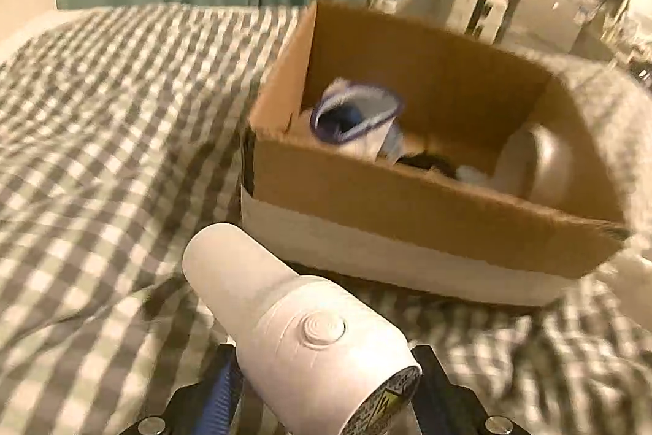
The white hair dryer located at (x=329, y=365) and the cardboard box located at (x=329, y=210): distance? Tell me briefly.
Answer:
Somewhere around 10.2 centimeters.
Looking at this photo, what's the depth of the white hair dryer located at (x=329, y=365)? Tell me briefly.
Answer:
Depth: 8.4 centimeters.
I'm curious how wide the white hair dryer located at (x=329, y=365) is. Tell me briefly.
Answer:
I'd estimate 3.6 centimeters.
